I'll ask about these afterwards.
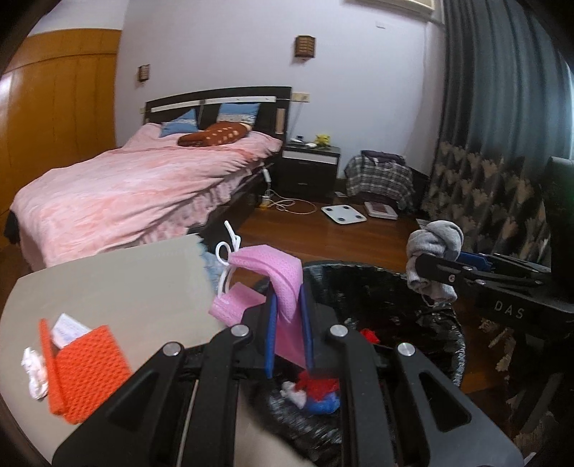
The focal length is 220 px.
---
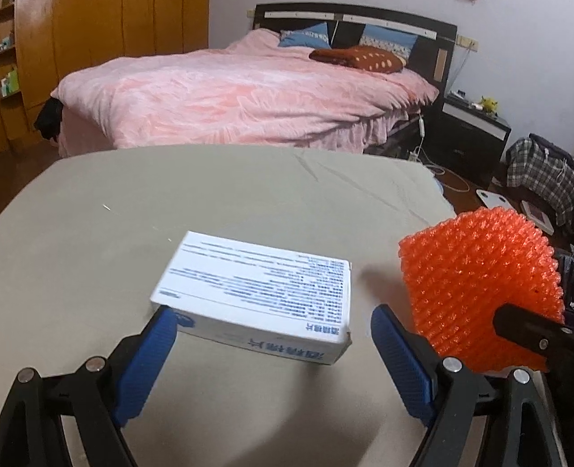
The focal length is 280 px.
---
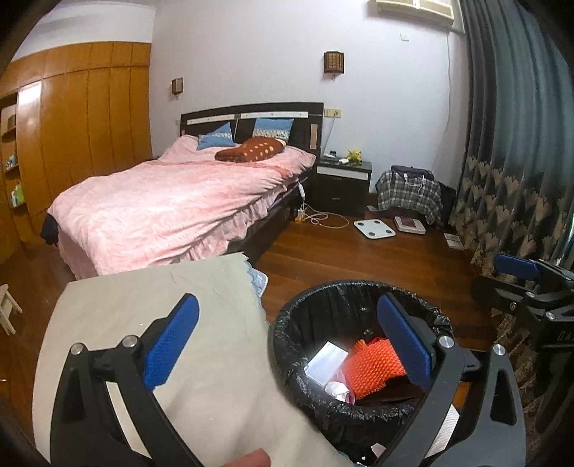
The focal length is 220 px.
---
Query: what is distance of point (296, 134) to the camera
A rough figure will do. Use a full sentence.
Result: From where the picture was taken, point (296, 134) is about 7 feet away.
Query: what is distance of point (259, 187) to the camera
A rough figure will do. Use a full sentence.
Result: Point (259, 187) sits 4 feet from the camera.
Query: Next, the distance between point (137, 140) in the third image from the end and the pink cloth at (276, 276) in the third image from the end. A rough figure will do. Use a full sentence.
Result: The straight-line distance between point (137, 140) in the third image from the end and the pink cloth at (276, 276) in the third image from the end is 9 feet.
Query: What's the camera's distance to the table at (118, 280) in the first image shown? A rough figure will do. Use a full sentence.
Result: The table at (118, 280) in the first image shown is at a depth of 1 foot.
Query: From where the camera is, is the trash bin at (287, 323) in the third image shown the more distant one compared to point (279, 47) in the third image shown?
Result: no
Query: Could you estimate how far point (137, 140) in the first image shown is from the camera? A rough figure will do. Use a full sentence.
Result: The range from the camera to point (137, 140) in the first image shown is 6 feet.
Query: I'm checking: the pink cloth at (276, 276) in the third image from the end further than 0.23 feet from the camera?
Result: yes
